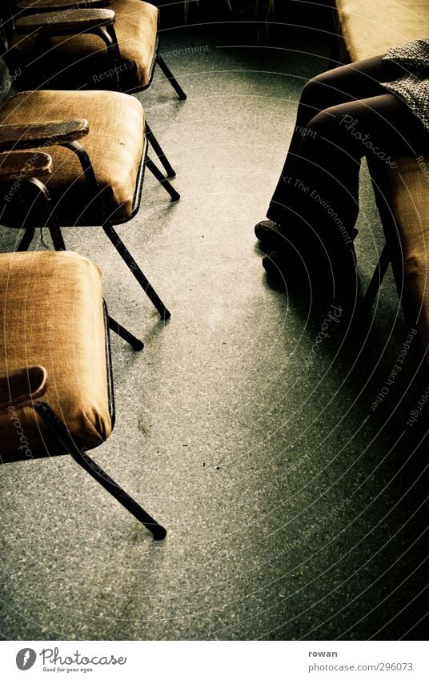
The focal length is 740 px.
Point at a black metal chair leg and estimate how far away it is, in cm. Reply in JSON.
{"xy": [97, 469], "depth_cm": 155.7}
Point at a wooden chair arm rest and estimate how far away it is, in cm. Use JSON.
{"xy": [65, 22], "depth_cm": 197.2}
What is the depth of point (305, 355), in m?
2.042
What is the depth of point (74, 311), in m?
1.528
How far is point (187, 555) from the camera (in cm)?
173.2
